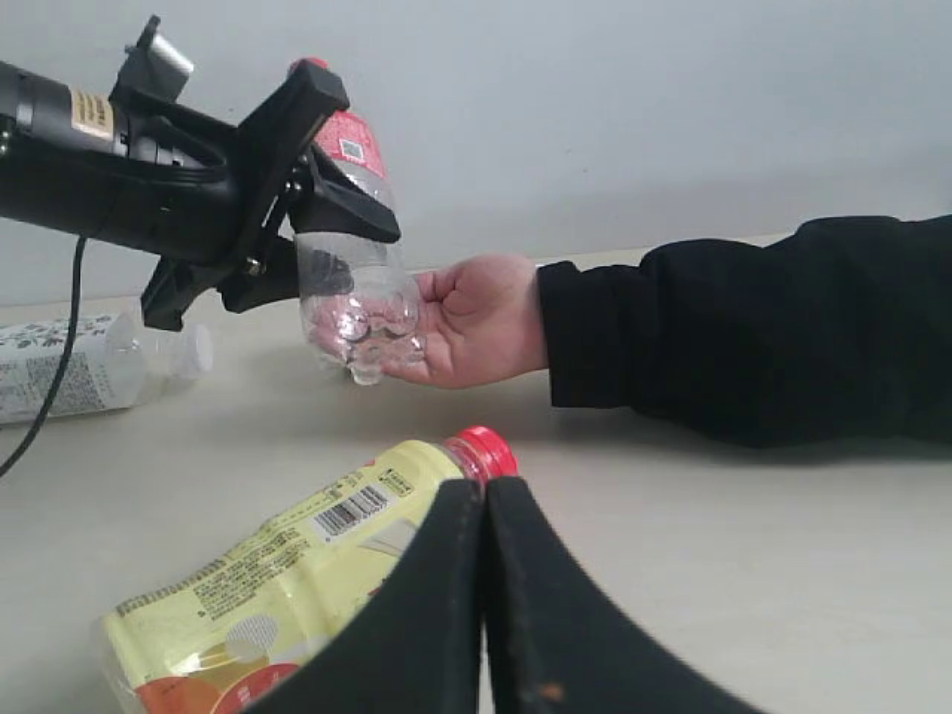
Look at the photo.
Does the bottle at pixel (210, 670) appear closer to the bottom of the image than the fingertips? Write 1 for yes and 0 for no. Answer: 1
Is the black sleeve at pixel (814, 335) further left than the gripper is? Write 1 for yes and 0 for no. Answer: 0
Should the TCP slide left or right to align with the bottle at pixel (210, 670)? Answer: Left
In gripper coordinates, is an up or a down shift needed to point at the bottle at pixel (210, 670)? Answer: Down
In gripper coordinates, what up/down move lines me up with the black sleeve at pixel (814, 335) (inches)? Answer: Down: 2.2 inches
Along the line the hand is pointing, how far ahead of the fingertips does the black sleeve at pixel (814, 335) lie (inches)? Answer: 9.2 inches
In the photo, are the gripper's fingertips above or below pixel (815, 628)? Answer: Above
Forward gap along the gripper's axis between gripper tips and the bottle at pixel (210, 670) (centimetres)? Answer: 7.0 centimetres
